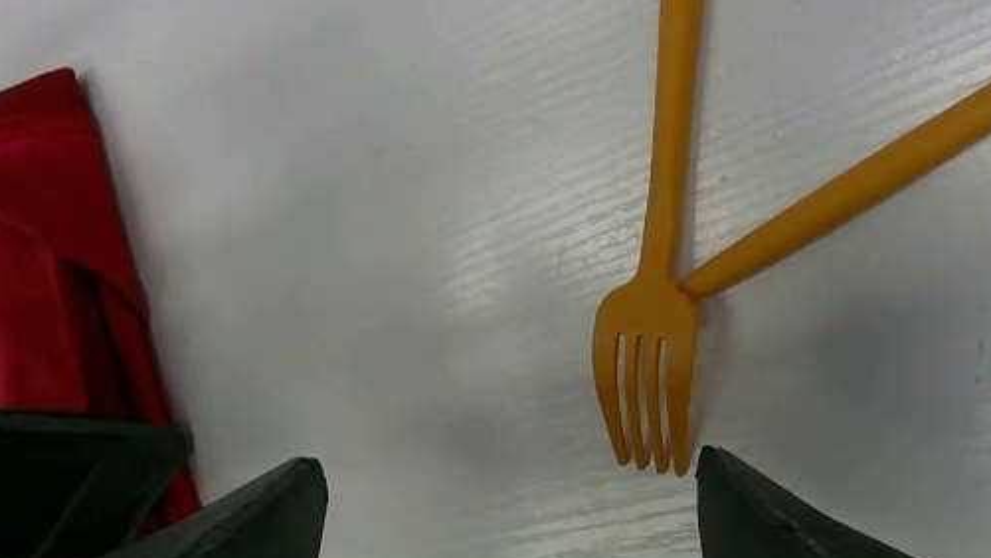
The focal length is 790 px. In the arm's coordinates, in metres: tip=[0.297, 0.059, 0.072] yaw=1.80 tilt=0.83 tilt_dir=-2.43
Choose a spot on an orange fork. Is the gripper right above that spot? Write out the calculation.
Orange fork: pixel (645, 374)
Going straight down, the gripper lands at: (598, 423)
Error right in the image: about 0.013 m
Error up in the image: about 0.013 m
Image right, in the arm's axes = (cos(yaw), sin(yaw)) = (cos(1.80), sin(1.80)) = (-0.227, 0.974)
Image up, in the arm's axes = (-sin(yaw), cos(yaw)) = (-0.974, -0.227)
Move = error right * image right + error up * image up = 0.013 * (-0.227, 0.974) + 0.013 * (-0.974, -0.227) = (-0.016, 0.010) m
New position = tip + move = (0.297, 0.059) + (-0.016, 0.010) = (0.281, 0.069) m
Distance to move = sqrt((-0.016)^2 + 0.010^2) = 0.019 m
Lined up (within 0.02 m)? 0.019 < 0.02, so yes
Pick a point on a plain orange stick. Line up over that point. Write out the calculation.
Plain orange stick: pixel (928, 139)
Going straight down, the gripper lands at: (598, 423)
Error right in the image: about 0.068 m
Error up in the image: about 0.061 m
Image right, in the arm's axes = (cos(yaw), sin(yaw)) = (cos(1.80), sin(1.80)) = (-0.227, 0.974)
Image up, in the arm's axes = (-sin(yaw), cos(yaw)) = (-0.974, -0.227)
Move = error right * image right + error up * image up = 0.068 * (-0.227, 0.974) + 0.061 * (-0.974, -0.227) = (-0.075, 0.052) m
New position = tip + move = (0.297, 0.059) + (-0.075, 0.052) = (0.222, 0.111) m
Distance to move = sqrt((-0.075)^2 + 0.052^2) = 0.091 m
Lined up before the move (within 0.02 m)? 0.091 >= 0.02, so no
